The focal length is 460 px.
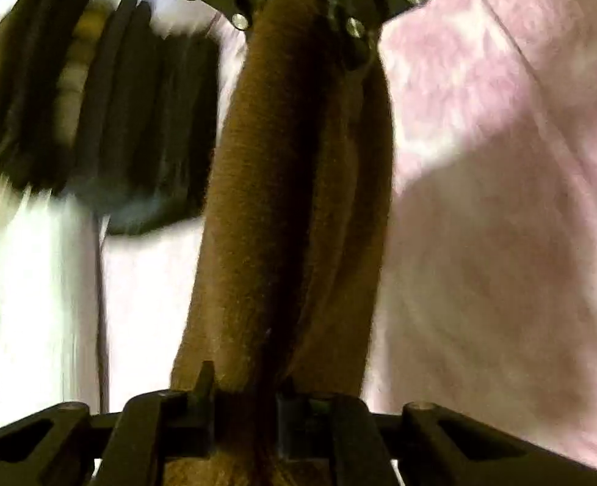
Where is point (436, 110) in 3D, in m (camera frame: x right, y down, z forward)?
(0.134, -0.128, 0.415)

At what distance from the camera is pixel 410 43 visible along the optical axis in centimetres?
45.2

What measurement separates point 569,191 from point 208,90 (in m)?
0.564

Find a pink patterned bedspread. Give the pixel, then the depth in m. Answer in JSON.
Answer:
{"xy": [561, 217], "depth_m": 0.316}

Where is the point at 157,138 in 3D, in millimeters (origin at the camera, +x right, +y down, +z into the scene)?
(-208, -158, 650)

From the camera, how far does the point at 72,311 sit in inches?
30.73

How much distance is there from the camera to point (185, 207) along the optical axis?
662 mm

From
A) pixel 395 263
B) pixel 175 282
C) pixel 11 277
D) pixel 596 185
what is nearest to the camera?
pixel 596 185

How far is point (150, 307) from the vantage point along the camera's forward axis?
694mm

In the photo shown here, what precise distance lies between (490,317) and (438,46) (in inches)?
10.72

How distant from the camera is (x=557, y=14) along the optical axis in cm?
33.6

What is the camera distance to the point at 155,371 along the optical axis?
64.3 cm

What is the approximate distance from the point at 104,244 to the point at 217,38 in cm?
47.1

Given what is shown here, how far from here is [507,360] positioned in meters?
0.322

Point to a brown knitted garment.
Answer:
(292,192)

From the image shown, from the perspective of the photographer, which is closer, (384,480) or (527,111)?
(384,480)

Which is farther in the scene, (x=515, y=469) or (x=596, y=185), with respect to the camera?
(x=596, y=185)

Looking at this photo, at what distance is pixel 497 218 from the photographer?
356 mm

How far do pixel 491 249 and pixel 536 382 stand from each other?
114mm
